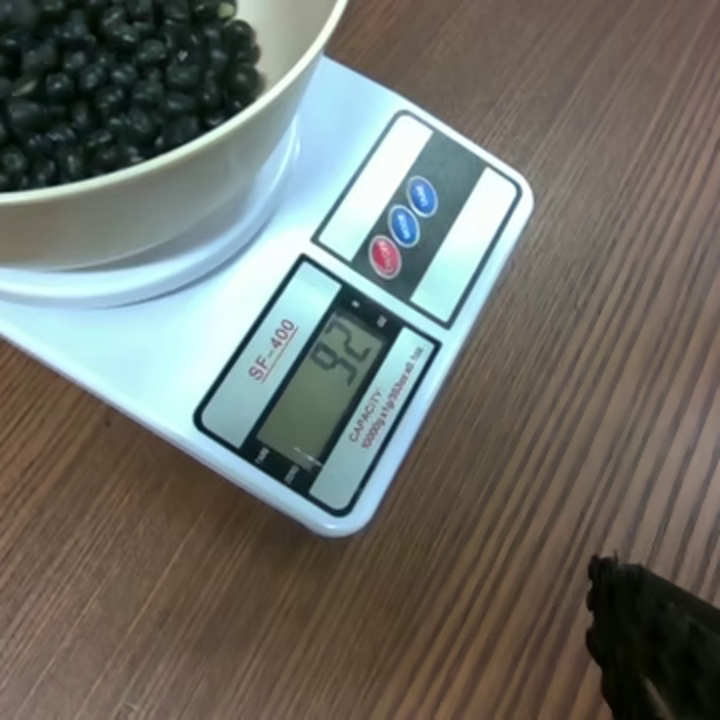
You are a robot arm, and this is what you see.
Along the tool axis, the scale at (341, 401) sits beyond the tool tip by 11.0 cm.
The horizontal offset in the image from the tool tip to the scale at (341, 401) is 1.3 cm to the right.
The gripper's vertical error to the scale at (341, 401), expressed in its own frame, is 3.0 cm down.
